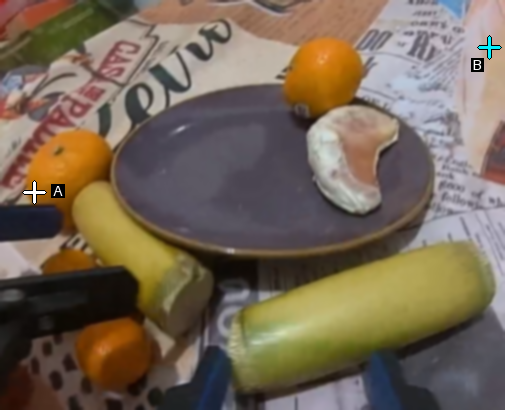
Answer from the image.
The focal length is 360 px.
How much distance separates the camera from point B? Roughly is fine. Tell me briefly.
Looks like 29 centimeters.
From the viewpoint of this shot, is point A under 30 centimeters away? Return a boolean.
true
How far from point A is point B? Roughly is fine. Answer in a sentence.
That's roughly 42 centimeters.
